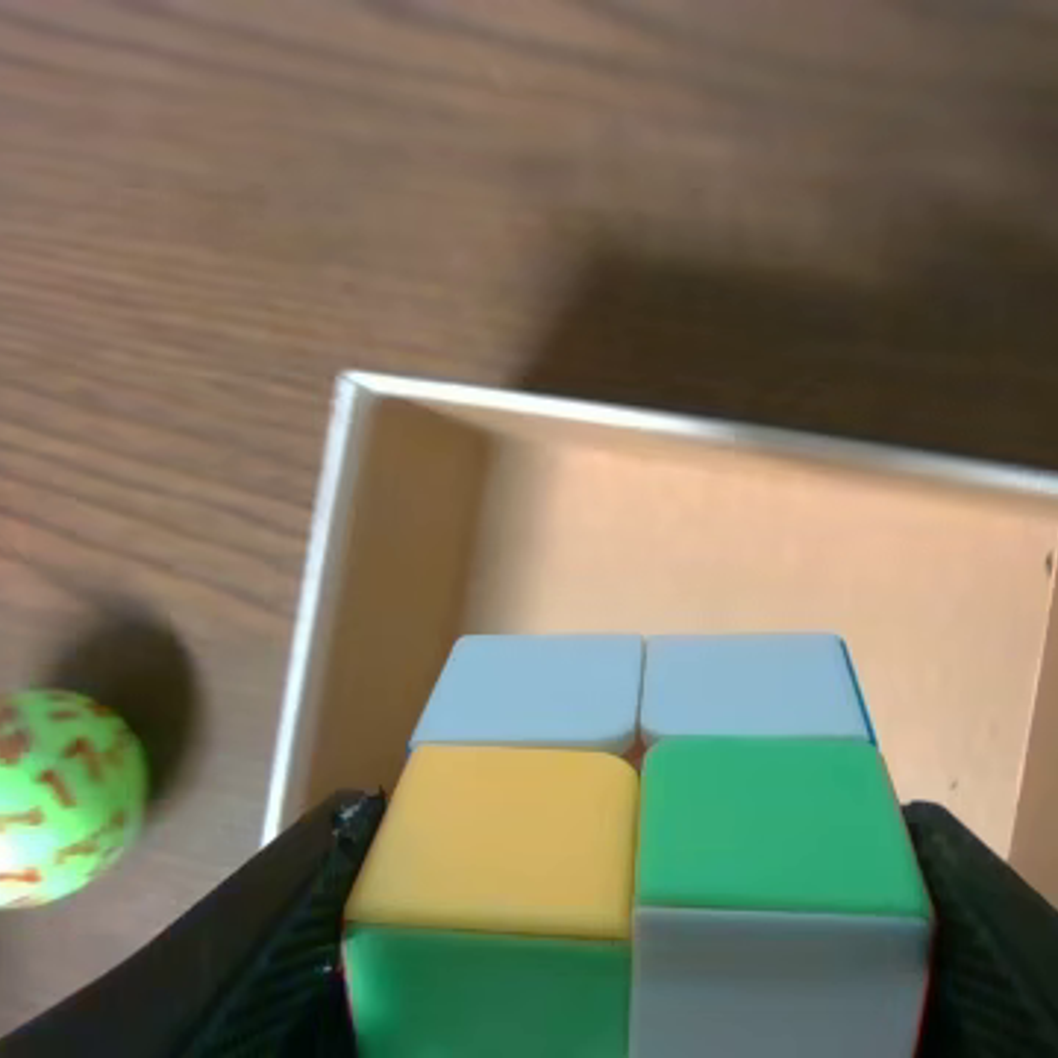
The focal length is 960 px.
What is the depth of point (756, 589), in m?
0.295
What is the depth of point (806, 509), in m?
0.293
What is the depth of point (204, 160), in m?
0.330
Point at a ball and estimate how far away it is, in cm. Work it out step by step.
Position in the image: (24, 789)
Opposite edges: (22, 692), (22, 906)
Apparent span = 906 - 692 = 214 px
Actual span ~ 6.5 cm
Depth = focal length * actual span / apparent span = 960 * 6.5 / 214 = 29.2 cm
